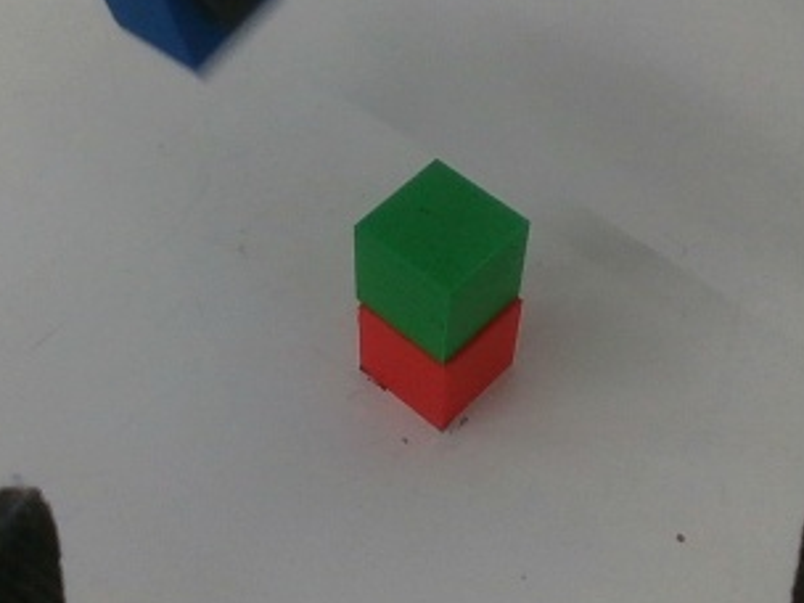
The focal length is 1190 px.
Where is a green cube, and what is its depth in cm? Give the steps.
Location: (442, 239)
Opposite edges: (381, 316), (495, 202)
Size in the image = sqrt((495 - 381)**2 + (316 - 202)**2) = 161 px
True size ~ 6.7 cm
Distance = focal length * true size / size in the image = 1190 * 6.7 / 161 = 49.5 cm
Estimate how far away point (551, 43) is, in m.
0.666
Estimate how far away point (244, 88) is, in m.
0.648
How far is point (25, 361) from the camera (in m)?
0.551
